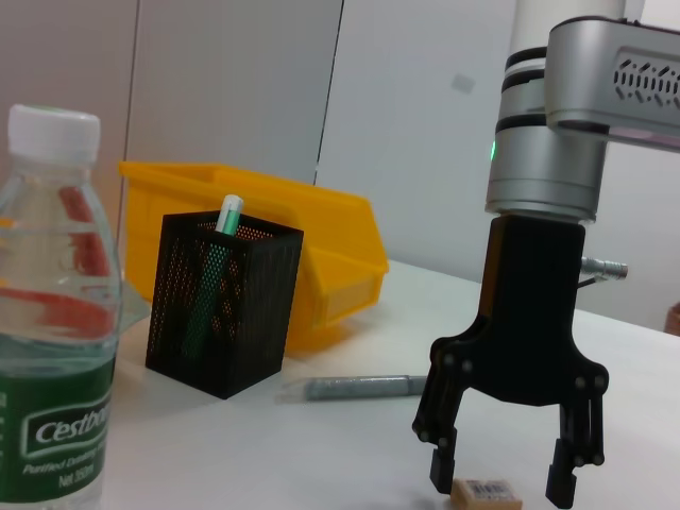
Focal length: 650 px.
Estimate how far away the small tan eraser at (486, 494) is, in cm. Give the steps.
Physical span ≈ 3.3 cm
Edge pixels: (451, 494), (514, 494)
Span in pixels = 514 - 451 = 63 px
Depth = focal length · physical span / span in pixels = 650 · 3.3 / 63 = 34.0 cm
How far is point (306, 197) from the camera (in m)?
0.632
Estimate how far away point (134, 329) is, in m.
0.520
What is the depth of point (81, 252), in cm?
24.6
